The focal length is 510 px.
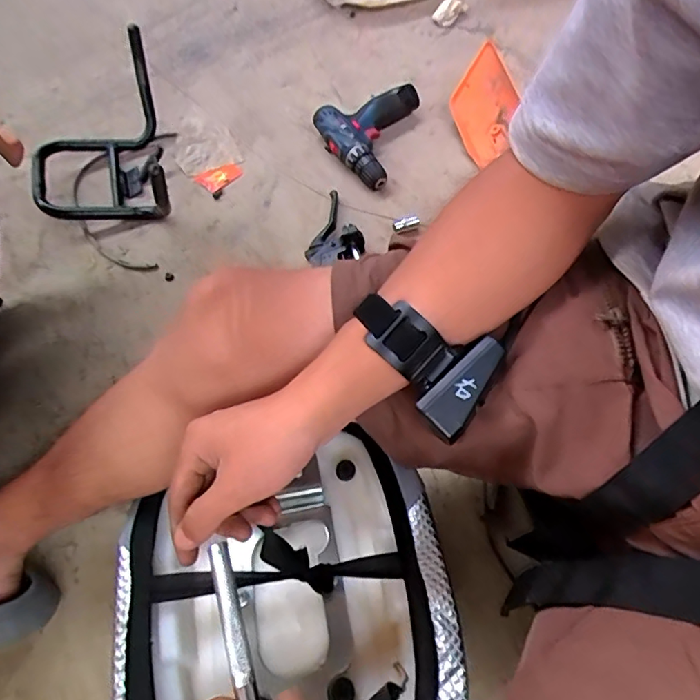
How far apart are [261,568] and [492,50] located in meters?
0.891

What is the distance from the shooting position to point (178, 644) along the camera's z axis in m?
0.412

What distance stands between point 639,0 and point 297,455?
0.920ft

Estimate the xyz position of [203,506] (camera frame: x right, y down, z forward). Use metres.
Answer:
(-0.088, 0.094, 0.304)

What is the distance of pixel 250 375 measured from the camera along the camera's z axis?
380 mm

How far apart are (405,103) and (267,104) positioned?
10.32 inches

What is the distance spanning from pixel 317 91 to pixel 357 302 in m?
0.808

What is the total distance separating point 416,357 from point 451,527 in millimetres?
328

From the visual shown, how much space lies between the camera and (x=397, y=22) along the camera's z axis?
3.649ft

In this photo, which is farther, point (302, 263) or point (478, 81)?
point (478, 81)

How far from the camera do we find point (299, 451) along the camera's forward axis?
1.022 ft

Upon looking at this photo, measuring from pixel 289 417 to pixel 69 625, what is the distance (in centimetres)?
43.0

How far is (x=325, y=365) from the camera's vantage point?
0.315 m

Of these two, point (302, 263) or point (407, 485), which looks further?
point (302, 263)

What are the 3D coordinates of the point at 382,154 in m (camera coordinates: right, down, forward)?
(0.055, -0.336, 0.873)

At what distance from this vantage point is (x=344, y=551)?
493 millimetres

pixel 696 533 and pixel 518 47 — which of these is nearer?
pixel 696 533

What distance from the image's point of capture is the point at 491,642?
510 mm

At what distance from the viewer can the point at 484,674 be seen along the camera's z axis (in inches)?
19.63

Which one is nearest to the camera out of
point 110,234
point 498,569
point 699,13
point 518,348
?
point 699,13

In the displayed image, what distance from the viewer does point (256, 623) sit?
0.444m

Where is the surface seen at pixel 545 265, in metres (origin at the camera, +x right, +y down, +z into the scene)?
(0.123, -0.053, 0.318)

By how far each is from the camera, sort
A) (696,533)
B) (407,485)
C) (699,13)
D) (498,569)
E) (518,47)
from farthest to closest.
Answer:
(518,47) → (498,569) → (407,485) → (696,533) → (699,13)
